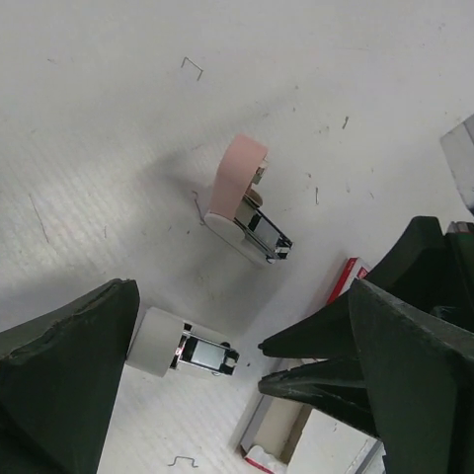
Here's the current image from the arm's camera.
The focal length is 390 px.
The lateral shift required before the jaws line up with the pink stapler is 0.4 cm to the left.
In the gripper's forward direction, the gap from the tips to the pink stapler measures 6.1 cm.
